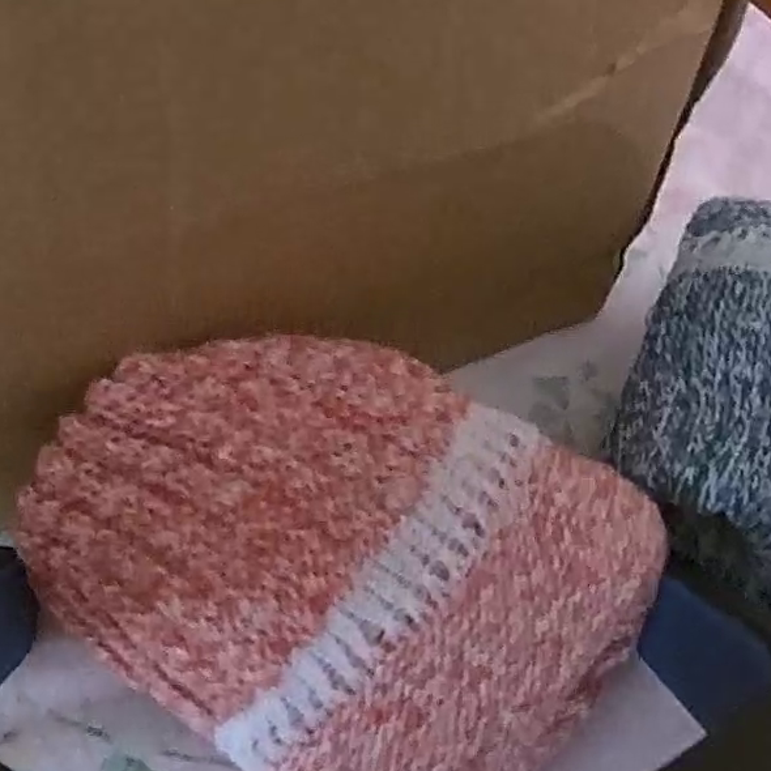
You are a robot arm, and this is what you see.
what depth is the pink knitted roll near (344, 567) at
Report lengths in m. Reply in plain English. The pink knitted roll near (344, 567) has a depth from the camera of 0.122 m.
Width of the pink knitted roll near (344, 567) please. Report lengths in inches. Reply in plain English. The physical width of the pink knitted roll near (344, 567) comes out to 3.1 in.
